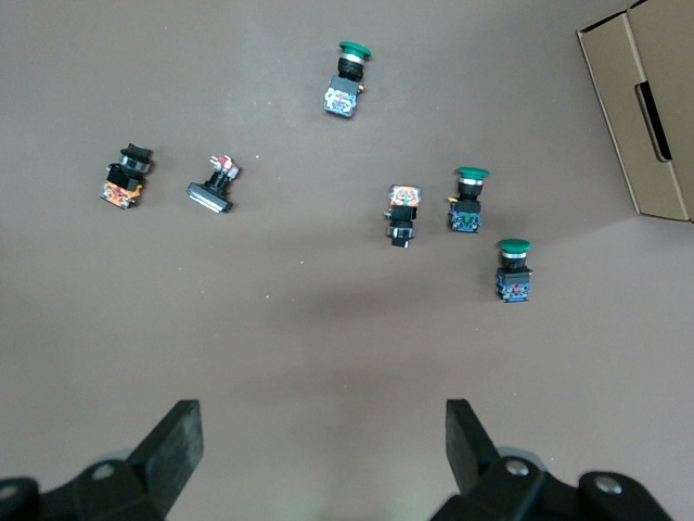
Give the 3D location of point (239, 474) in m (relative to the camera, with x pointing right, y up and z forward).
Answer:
(-0.170, -0.327, 0.641)

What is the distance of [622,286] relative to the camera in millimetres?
566

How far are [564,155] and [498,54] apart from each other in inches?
5.87

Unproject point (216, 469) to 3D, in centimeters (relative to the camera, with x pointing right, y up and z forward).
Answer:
(-20.4, -31.7, 63.8)

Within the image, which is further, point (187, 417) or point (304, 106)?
point (304, 106)

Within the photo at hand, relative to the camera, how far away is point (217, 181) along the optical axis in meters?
0.51

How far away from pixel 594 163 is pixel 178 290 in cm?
56.7

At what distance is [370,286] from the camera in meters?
0.56

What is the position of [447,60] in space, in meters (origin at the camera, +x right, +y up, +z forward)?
(0.116, 0.241, 0.497)

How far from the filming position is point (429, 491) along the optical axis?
648 mm

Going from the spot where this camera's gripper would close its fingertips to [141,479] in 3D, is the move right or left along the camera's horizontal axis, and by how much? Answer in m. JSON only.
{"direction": "left", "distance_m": 0.046}

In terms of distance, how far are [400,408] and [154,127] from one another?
1.651 feet

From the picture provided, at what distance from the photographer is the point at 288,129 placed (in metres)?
0.52

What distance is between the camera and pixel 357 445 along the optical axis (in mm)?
628

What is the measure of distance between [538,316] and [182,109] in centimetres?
53.7

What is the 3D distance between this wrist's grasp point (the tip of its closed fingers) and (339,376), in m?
0.45

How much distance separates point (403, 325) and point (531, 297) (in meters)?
0.18

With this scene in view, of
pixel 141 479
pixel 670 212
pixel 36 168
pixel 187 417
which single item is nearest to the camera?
pixel 141 479

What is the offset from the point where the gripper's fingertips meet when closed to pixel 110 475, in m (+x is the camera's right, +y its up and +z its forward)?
(-0.050, 0.005, -0.058)

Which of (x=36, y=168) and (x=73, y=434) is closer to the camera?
(x=36, y=168)

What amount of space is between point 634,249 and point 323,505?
1.932 ft

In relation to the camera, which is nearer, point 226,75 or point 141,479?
point 141,479

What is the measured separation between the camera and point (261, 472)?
64.0 centimetres

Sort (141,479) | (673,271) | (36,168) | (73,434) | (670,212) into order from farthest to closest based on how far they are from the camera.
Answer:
(73,434) > (673,271) > (36,168) > (670,212) > (141,479)

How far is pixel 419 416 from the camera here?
615 mm

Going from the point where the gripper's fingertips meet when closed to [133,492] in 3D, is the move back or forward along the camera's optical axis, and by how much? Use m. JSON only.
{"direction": "back", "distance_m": 0.060}

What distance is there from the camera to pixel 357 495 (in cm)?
65.1
